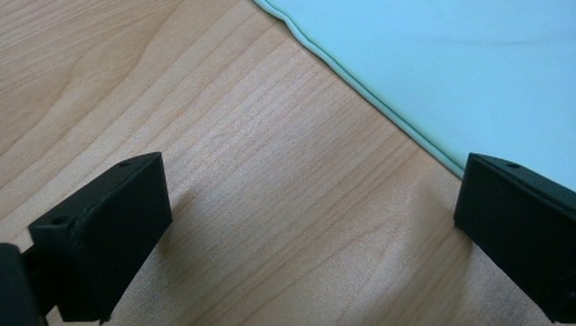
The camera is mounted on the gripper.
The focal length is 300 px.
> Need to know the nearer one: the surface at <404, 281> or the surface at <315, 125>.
the surface at <404, 281>
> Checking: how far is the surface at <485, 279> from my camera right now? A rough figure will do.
88 millimeters
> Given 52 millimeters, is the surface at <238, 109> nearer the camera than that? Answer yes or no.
no
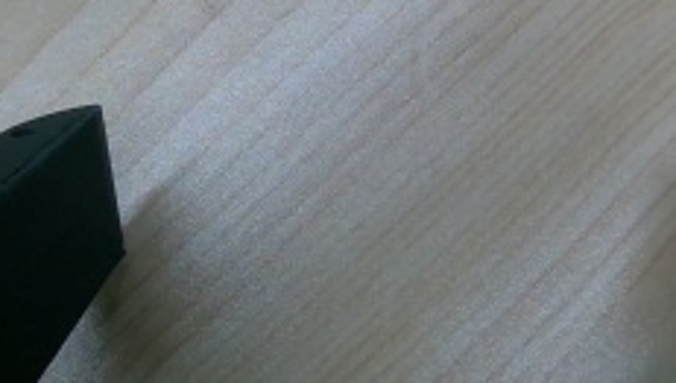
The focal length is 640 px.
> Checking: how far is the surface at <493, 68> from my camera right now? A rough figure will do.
105 millimeters
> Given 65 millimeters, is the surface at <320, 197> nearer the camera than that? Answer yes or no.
no
